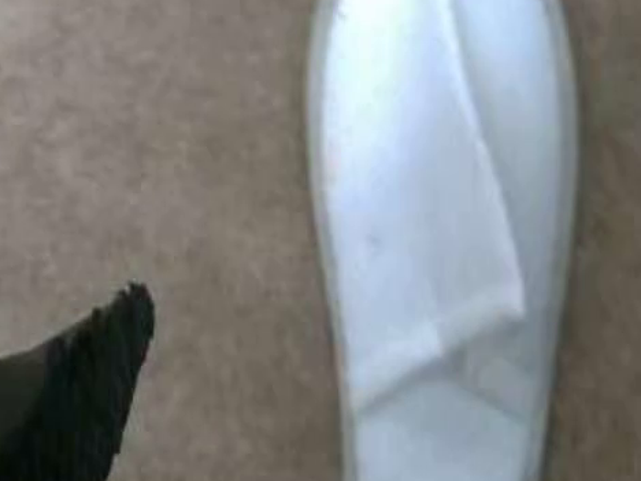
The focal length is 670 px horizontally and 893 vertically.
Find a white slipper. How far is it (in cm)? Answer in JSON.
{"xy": [441, 96], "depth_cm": 25.9}
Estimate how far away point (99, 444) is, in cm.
10.4
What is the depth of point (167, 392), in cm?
33.3
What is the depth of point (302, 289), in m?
0.318
